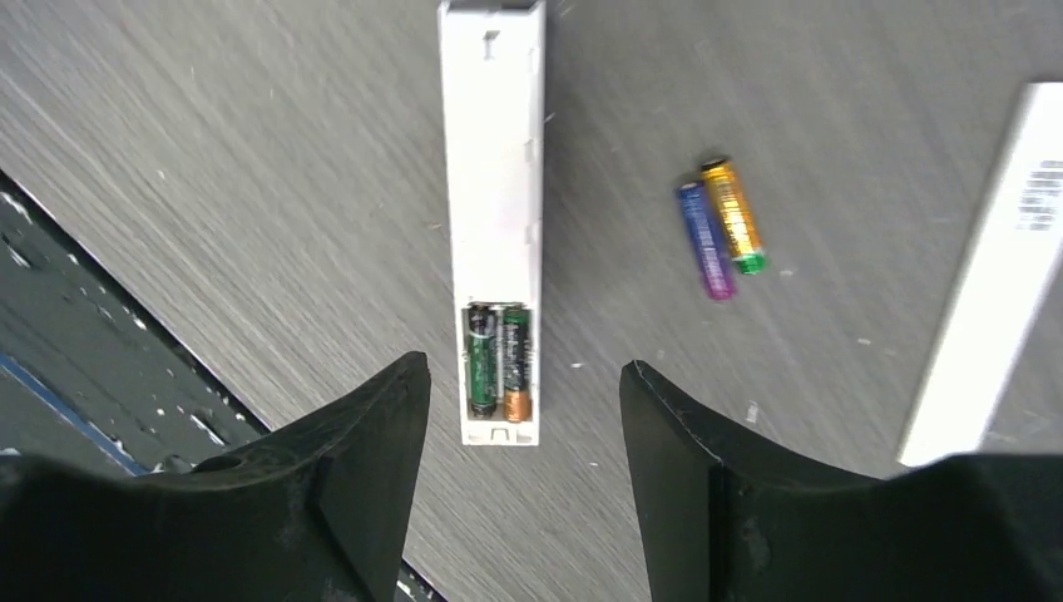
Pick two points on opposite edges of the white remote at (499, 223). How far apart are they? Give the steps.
Actual span ≈ 2.9 cm
Endpoints: (450, 223), (542, 223)
Span in the image = 542 - 450 = 92 px
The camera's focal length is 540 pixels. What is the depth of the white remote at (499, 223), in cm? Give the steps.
Distance from the camera = focal length · actual span / span in the image = 540 · 2.9 / 92 = 17.0 cm
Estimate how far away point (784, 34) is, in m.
0.171
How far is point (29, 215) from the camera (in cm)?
20.0
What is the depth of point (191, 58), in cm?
17.9
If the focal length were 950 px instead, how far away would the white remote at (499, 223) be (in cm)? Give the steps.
Distance from the camera = focal length · actual span / span in the image = 950 · 2.9 / 92 = 29.9 cm
